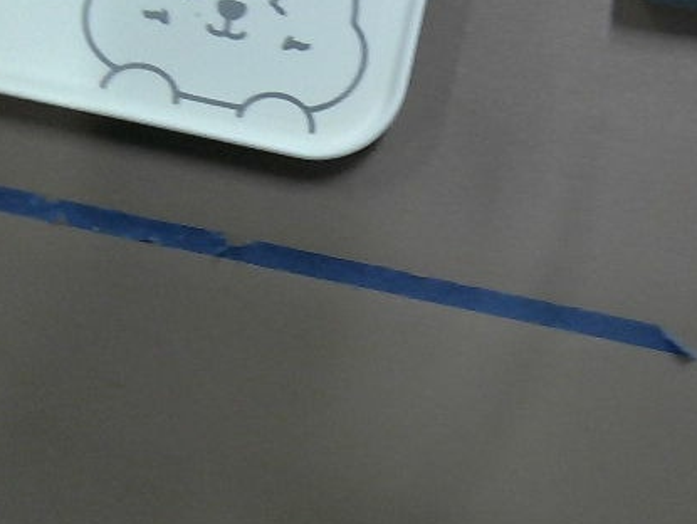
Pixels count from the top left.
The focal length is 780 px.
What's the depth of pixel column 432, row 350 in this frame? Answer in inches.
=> Approx. 12.1 in.
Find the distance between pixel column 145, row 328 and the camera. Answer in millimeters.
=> Approx. 316 mm.
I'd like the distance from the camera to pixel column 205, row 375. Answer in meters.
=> Approx. 0.314 m.
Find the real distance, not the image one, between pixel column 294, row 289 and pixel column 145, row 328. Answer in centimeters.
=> Approx. 6.1 cm.
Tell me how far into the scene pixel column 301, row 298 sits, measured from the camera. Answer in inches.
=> Approx. 12.3 in.
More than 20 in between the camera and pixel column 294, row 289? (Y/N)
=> N.
